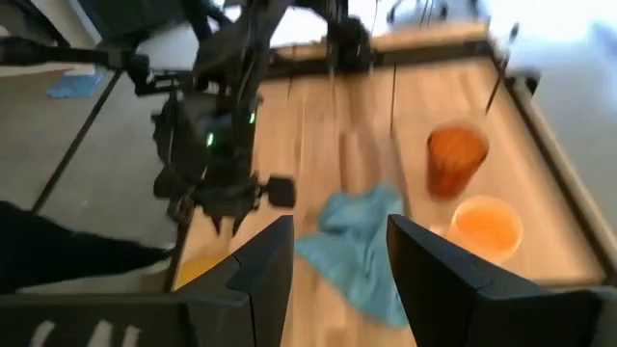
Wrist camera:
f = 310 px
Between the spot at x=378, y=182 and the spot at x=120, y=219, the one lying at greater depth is the spot at x=120, y=219.
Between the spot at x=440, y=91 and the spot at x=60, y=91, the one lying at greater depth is the spot at x=60, y=91.
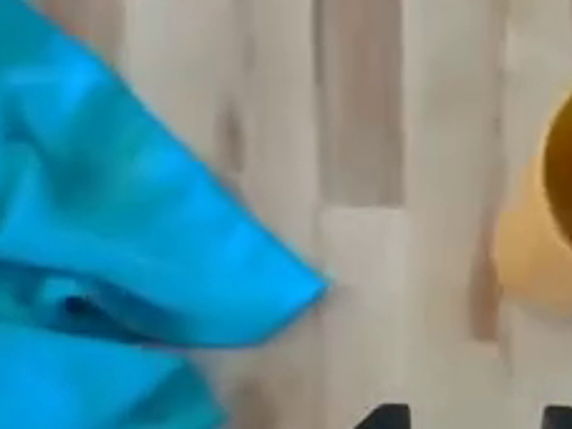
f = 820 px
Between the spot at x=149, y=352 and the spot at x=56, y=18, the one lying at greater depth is the spot at x=56, y=18.
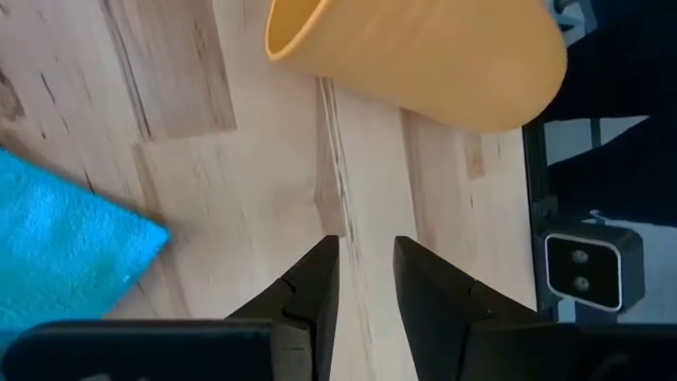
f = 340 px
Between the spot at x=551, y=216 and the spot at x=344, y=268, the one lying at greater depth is the spot at x=551, y=216.
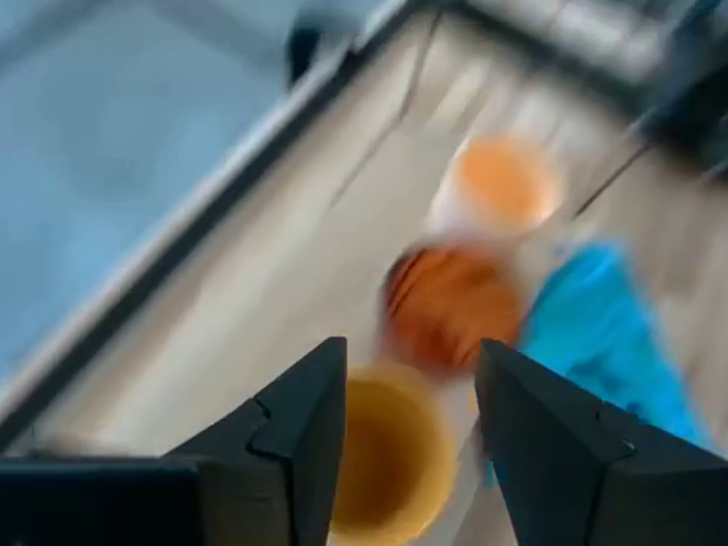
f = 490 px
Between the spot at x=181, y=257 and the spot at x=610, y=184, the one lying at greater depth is the spot at x=610, y=184.
